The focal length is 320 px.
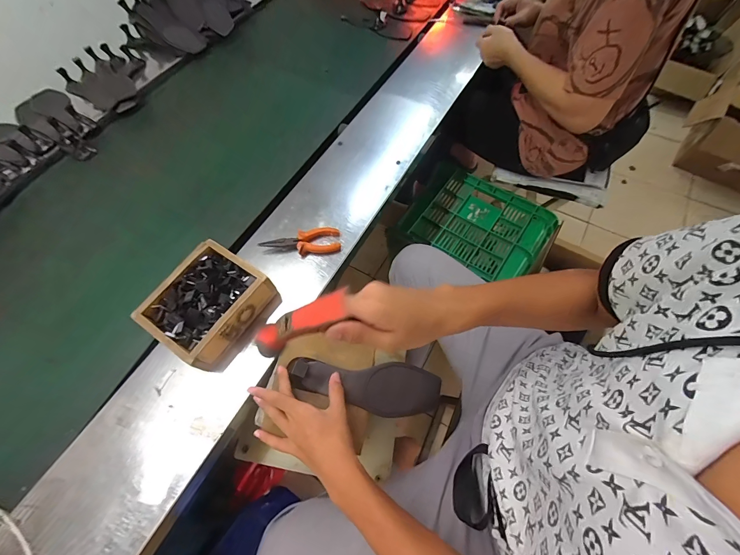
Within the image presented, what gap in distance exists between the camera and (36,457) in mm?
591

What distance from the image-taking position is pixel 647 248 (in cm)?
30.3

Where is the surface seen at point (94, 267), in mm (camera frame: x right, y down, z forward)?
(-621, -22, 714)

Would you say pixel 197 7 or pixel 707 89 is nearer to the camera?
pixel 197 7

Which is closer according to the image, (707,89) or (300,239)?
(300,239)

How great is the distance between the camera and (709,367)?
0.582ft

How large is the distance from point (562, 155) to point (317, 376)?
2.679ft

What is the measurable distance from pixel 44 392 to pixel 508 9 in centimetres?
135.8

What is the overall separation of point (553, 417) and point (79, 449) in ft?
2.188

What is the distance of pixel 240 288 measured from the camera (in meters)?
0.542

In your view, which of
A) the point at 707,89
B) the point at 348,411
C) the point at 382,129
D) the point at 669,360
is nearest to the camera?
the point at 669,360

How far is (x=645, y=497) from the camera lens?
7.23 inches

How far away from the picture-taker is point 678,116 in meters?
1.703

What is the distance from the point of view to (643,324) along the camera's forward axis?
278 millimetres

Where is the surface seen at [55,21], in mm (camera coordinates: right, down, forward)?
(-1434, -1166, 1445)

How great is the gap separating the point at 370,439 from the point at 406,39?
3.730 ft

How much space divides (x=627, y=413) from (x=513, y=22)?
96.5cm

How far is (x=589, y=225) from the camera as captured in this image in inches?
62.86

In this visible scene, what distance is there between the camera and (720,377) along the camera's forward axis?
17.2 cm

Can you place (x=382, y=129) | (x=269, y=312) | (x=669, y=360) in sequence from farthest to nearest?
(x=382, y=129) → (x=269, y=312) → (x=669, y=360)

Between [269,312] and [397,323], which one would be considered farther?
[269,312]

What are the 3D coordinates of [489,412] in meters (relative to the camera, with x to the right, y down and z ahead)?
(0.176, 0.198, 0.465)

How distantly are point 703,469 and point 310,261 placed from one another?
0.562 metres
